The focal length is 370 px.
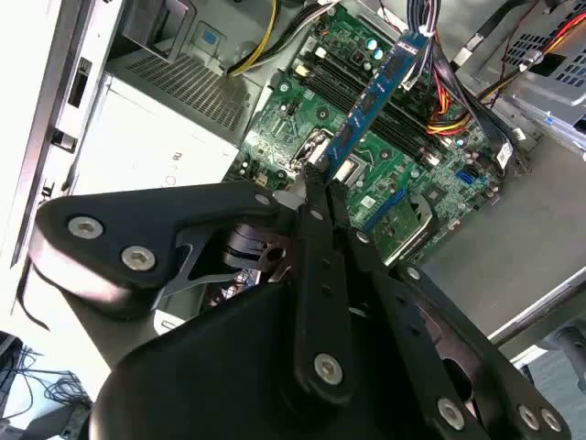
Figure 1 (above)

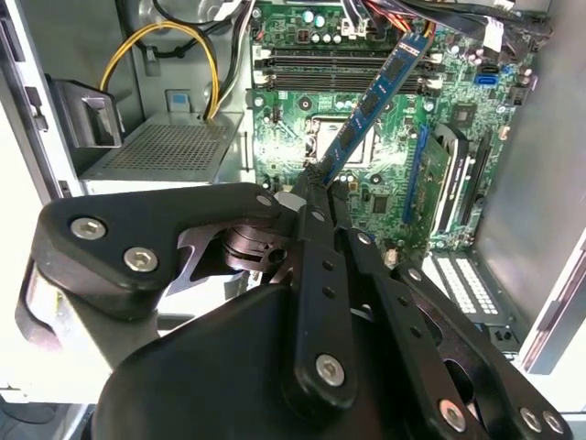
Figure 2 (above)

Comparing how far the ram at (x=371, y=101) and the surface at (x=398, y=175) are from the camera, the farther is the surface at (x=398, y=175).
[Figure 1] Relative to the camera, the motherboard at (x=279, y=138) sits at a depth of 35.3 cm.
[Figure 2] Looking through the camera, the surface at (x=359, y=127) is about 15.4 cm away.
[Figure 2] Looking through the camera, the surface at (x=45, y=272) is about 7.0 cm away.
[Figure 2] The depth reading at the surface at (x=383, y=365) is 7.9 cm.
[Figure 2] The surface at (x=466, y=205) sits 37.7 cm from the camera.
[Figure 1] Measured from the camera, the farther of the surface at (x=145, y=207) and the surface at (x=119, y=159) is the surface at (x=119, y=159).
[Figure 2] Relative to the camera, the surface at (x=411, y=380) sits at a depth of 7.0 cm.
